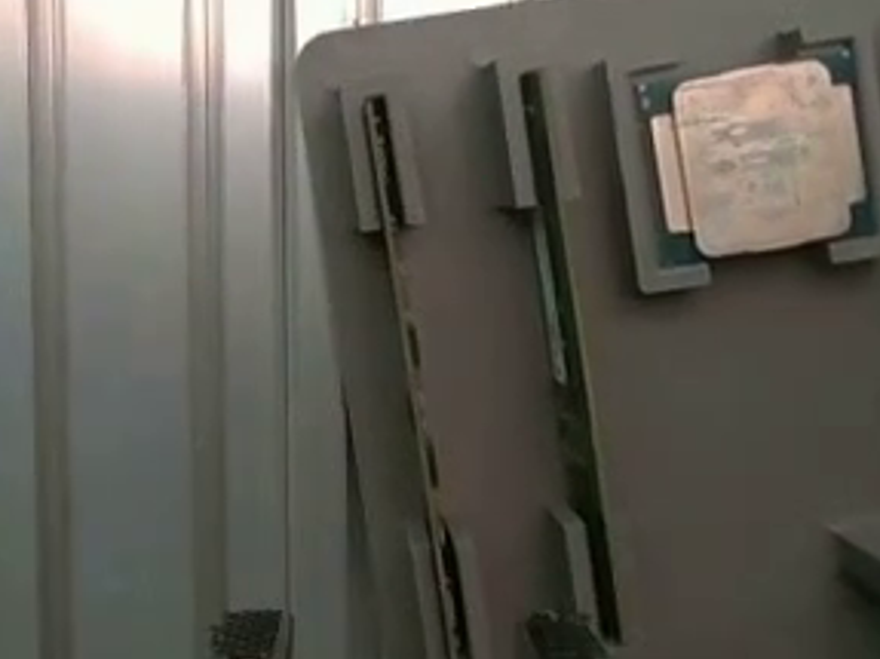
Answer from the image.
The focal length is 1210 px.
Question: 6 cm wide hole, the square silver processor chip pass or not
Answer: yes

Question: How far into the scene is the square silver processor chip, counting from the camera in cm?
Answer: 28.6 cm

